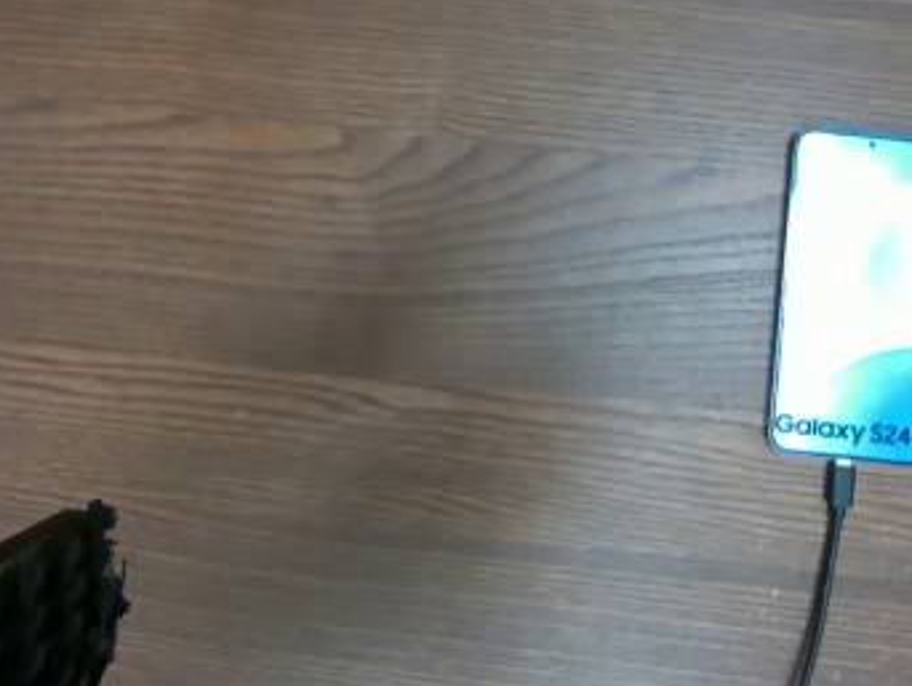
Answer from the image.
- How far across, left or right, is the phone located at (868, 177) from the jaws, in metres? A rough figure will do.
- The off-center distance of the phone from the gripper centerline is 0.16 m to the right.
- How far must I push the gripper forward so the fingertips line up with the phone, in metres? A rough figure will do.
- Only counting the approach direction, the phone is forward of the fingertip plane by 0.33 m.
